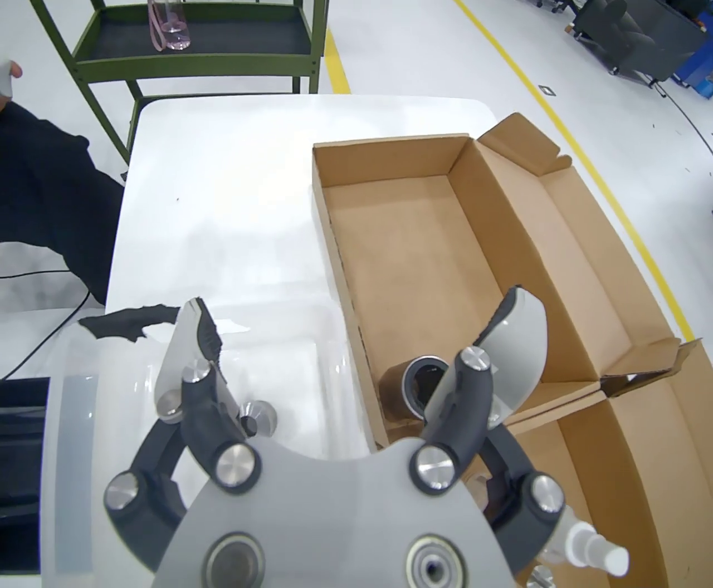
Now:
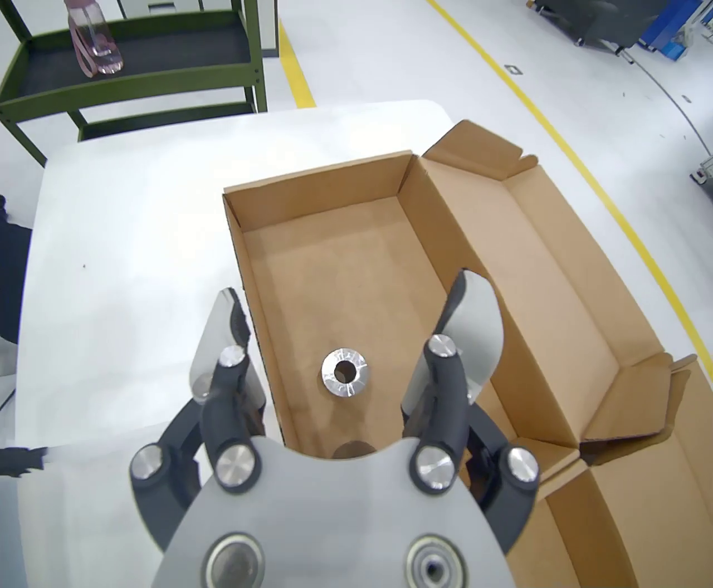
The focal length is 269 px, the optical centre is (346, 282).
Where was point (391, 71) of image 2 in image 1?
[429, 79]
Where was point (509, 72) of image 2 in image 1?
[542, 92]
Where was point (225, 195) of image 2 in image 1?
[314, 149]
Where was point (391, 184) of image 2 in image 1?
[445, 163]
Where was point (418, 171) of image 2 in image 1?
[472, 153]
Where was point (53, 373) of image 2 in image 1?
[145, 283]
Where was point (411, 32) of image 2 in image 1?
[450, 44]
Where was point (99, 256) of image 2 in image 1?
[191, 194]
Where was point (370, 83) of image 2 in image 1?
[407, 88]
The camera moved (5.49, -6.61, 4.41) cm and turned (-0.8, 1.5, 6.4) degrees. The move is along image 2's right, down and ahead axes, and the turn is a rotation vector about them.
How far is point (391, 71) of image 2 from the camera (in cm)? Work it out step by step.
Same point in image 1: (429, 79)
Lens distortion: too large to triangulate
Estimated depth ≈ 155.4 cm
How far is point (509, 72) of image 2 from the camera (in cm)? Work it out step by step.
Same point in image 1: (542, 92)
Lens distortion: too large to triangulate
Estimated depth ≈ 171.6 cm
